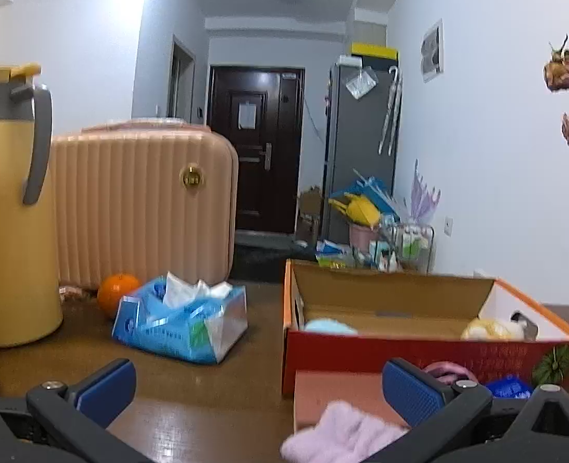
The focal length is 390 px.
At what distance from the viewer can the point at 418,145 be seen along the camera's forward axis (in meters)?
2.44

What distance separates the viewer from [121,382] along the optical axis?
11.4cm

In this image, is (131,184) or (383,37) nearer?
(131,184)

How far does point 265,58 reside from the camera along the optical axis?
4.49 m

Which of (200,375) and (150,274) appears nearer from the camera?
(200,375)

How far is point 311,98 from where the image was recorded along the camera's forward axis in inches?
181.05

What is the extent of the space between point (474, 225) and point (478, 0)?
108.3 centimetres

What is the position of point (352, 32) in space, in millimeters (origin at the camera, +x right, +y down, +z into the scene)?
(709, -2039, 3569)

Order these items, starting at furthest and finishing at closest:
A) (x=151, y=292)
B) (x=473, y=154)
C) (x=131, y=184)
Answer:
(x=473, y=154)
(x=131, y=184)
(x=151, y=292)

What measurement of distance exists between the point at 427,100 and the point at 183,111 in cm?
260.1

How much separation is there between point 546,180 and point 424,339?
107.5cm

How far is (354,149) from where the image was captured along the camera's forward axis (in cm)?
300.7

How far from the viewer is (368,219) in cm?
260.5

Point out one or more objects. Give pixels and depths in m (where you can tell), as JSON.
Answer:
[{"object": "red box", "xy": [428, 350], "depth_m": 0.309}, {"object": "fluffy pink cloth", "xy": [343, 433], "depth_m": 0.210}, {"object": "yellow soft toy", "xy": [488, 330]}, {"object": "brown worktop", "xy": [184, 387], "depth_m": 0.327}]

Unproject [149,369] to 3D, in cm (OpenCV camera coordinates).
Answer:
(-13.3, 13.5, 34.9)

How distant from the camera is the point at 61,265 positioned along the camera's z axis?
1.646 ft

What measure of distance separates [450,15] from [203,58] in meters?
3.26

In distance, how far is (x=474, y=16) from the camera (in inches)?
58.99
